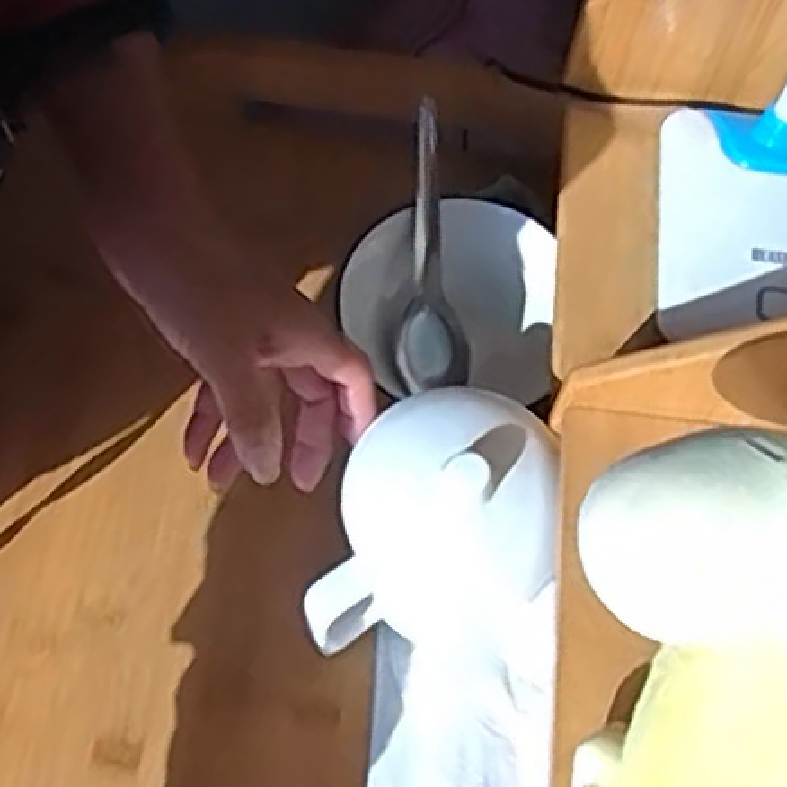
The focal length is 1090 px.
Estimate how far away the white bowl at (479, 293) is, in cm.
57.8
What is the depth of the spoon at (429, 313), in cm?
56.9
